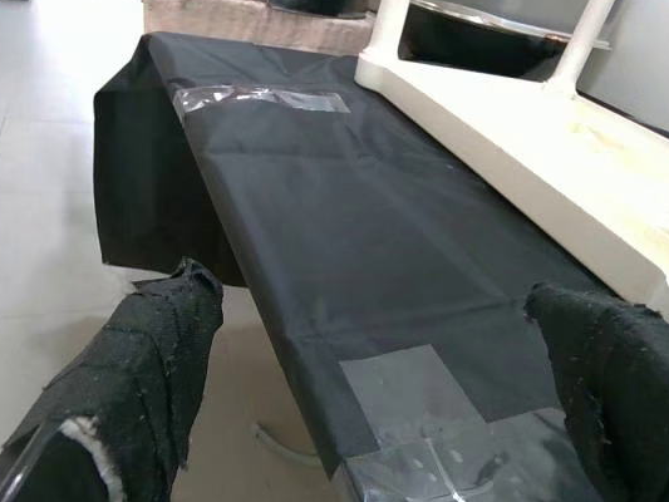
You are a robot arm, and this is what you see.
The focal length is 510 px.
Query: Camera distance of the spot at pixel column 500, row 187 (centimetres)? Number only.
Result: 46.2
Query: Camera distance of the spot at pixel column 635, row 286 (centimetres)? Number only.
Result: 34.7
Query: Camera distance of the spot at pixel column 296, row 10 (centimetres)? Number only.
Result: 104.5
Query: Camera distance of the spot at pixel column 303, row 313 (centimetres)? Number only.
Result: 27.6
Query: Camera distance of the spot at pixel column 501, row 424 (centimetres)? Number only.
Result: 23.9
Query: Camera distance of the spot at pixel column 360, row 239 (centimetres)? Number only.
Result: 34.7
